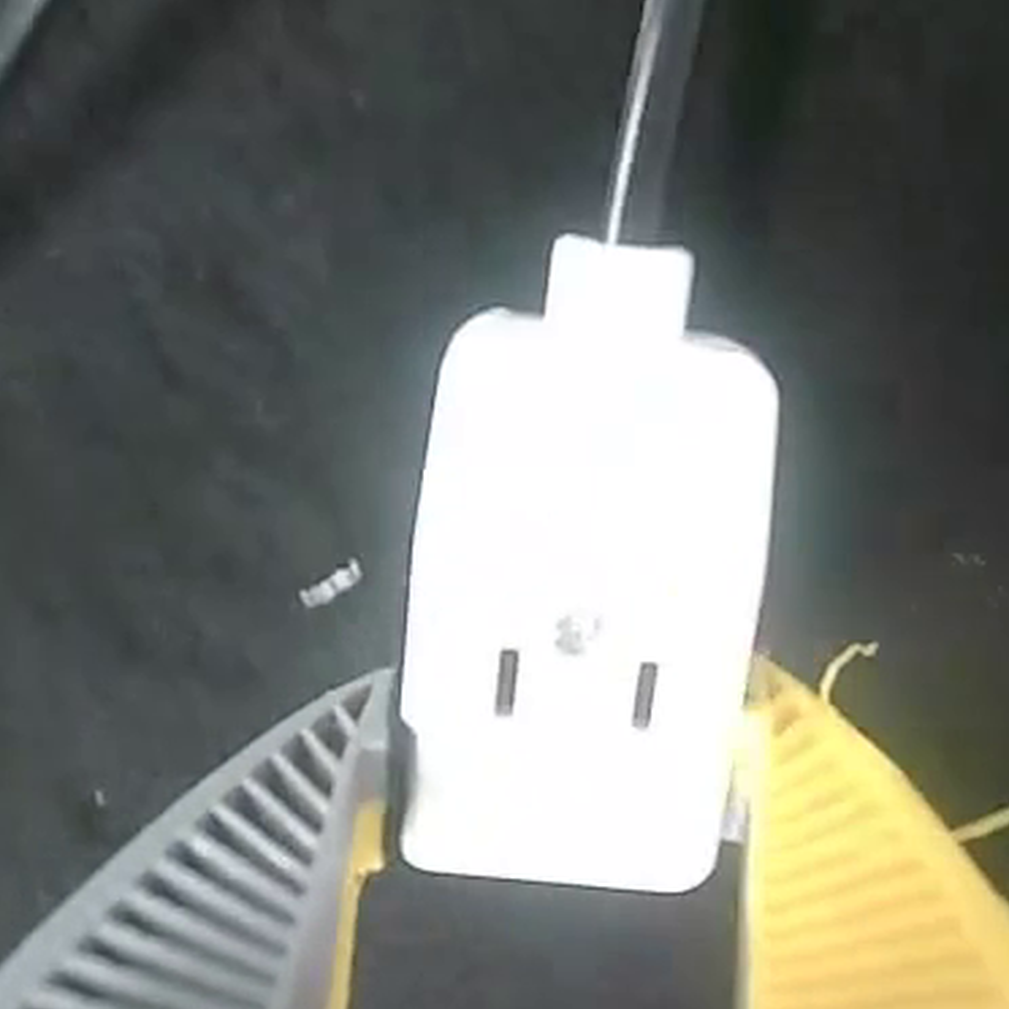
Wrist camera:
true length of the white two-prong plug at <592, 519>:
60 millimeters.
range to the white two-prong plug at <592, 519>:
112 millimeters.
true width of the white two-prong plug at <592, 519>:
32 millimeters.
